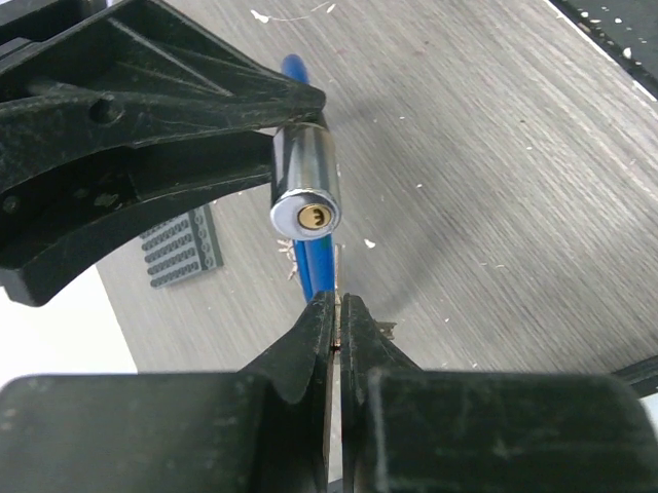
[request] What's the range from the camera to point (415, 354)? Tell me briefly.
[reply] Looks like 32.7 centimeters.
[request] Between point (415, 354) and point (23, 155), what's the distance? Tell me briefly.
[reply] That's roughly 27.4 centimeters.
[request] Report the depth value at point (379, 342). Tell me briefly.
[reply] The depth is 9.8 centimeters.
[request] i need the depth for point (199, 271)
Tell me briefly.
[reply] Point (199, 271) sits about 52.3 centimeters away.
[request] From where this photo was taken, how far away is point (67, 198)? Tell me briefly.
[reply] I'd estimate 15.9 centimeters.
